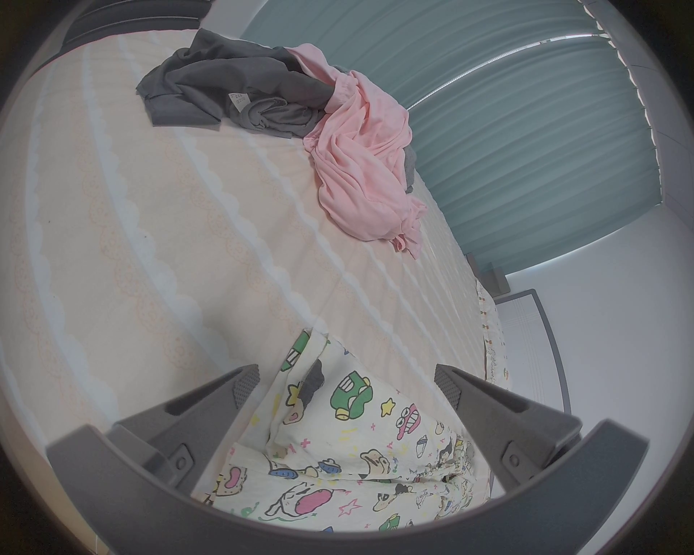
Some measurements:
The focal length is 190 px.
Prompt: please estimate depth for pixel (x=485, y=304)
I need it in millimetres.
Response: 982 mm

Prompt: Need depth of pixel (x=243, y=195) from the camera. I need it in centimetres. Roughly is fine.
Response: 16 cm

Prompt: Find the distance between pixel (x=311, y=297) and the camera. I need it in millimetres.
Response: 180 mm

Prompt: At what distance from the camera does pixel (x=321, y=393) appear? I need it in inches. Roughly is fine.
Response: 6 in

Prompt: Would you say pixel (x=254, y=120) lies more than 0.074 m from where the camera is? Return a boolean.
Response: true

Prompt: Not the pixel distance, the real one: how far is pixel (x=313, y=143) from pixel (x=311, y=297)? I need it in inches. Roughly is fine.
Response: 10 in

